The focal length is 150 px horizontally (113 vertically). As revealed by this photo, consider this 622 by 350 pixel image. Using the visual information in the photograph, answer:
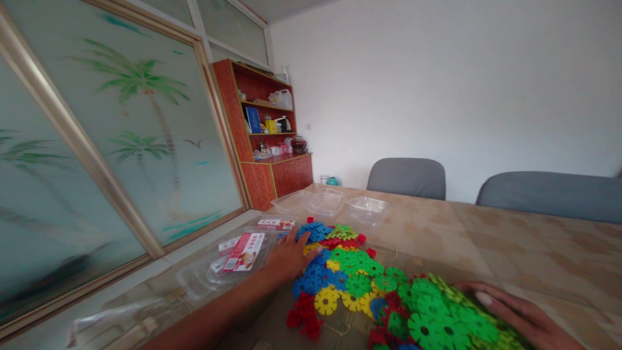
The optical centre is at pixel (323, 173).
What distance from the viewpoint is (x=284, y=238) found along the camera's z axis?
375 mm

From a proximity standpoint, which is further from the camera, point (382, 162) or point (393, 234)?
point (382, 162)

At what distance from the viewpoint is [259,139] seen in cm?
166.4

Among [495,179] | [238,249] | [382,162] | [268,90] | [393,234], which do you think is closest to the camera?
[238,249]

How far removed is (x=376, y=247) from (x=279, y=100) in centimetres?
195.9

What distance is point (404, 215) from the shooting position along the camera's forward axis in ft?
1.766

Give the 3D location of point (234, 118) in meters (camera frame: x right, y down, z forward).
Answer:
(-0.772, -0.632, 1.327)

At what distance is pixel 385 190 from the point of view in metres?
0.940

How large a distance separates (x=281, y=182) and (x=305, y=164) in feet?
1.511

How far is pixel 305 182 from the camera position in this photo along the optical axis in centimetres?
199.0

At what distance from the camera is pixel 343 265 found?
1.072ft

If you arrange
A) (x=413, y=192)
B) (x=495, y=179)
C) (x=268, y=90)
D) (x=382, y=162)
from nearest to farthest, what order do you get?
1. (x=495, y=179)
2. (x=413, y=192)
3. (x=382, y=162)
4. (x=268, y=90)

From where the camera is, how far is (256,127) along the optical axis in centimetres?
148.8

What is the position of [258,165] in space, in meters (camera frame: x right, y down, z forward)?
(-0.622, -0.089, 1.467)

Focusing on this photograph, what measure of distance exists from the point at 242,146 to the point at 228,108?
1.409 ft

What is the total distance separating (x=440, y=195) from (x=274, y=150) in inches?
66.24

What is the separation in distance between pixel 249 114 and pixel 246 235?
4.706 ft

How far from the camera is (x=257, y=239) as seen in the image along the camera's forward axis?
40.0cm

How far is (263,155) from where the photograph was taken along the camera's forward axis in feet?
5.462

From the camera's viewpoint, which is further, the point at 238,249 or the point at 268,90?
the point at 268,90

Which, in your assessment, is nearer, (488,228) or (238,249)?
(238,249)

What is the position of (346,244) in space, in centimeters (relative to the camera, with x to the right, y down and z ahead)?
(6.0, 24.3, 39.0)

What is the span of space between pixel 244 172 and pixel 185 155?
506 millimetres
